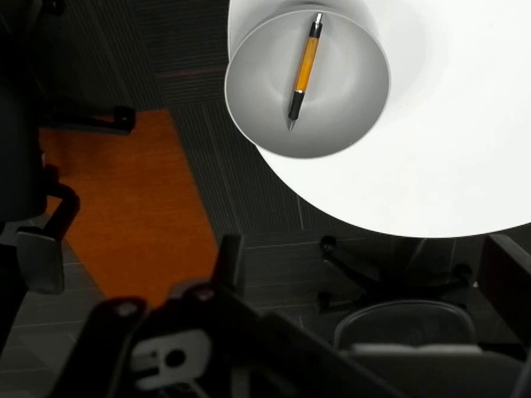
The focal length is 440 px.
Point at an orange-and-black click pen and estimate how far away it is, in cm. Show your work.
Pixel: (311, 48)
Endpoints: (288, 129), (320, 13)
Apparent span = √((320 − 288)² + (129 − 13)²) = 120 px
Actual span ≈ 13.7 cm
Distance from the camera = focal length × actual span ÷ apparent span = 440 × 13.7 ÷ 120 = 50.2 cm
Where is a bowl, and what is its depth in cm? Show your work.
Pixel: (348, 88)
Endpoints: (261, 147), (353, 20)
Apparent span = √((353 − 261)² + (147 − 20)²) = 157 px
Actual span ≈ 16.8 cm
Distance from the camera = focal length × actual span ÷ apparent span = 440 × 16.8 ÷ 157 = 47.1 cm
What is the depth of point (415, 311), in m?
1.639
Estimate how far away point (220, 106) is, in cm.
139.8
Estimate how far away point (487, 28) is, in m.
0.477
